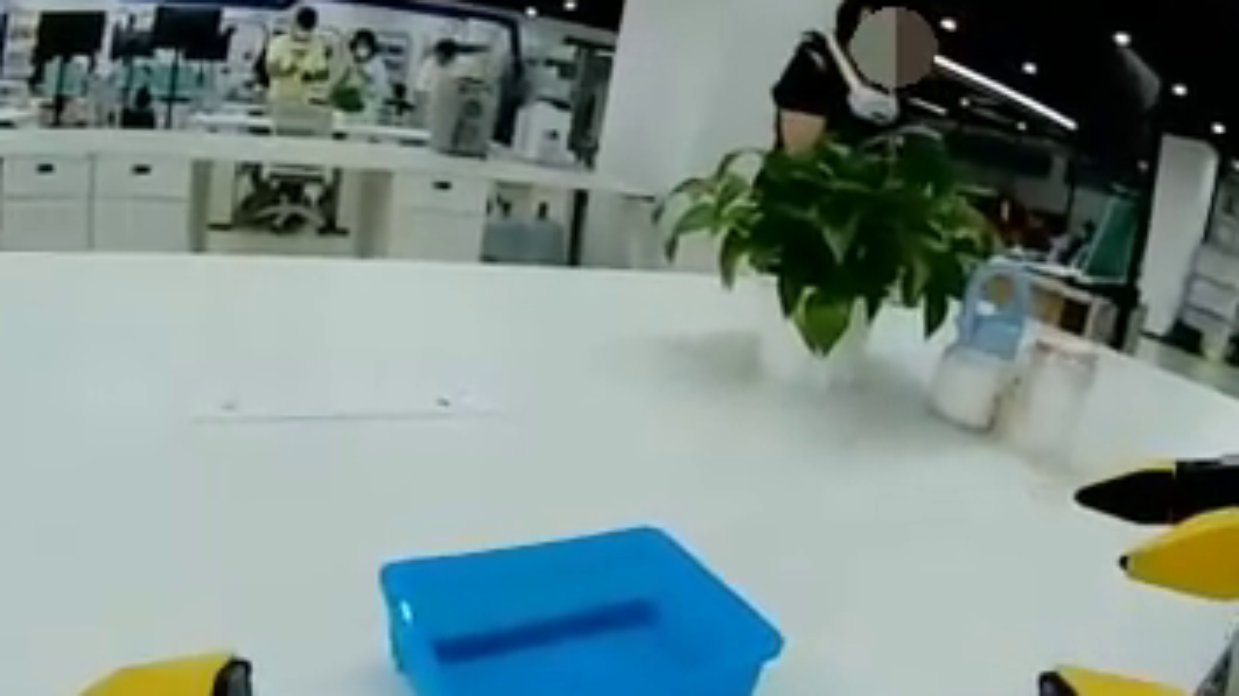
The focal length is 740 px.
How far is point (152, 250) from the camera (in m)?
2.207
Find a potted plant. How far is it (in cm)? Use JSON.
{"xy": [859, 229], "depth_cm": 78.0}
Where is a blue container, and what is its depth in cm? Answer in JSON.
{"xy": [554, 659], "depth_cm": 35.8}
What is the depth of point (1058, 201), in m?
4.966
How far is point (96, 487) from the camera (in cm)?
38.9
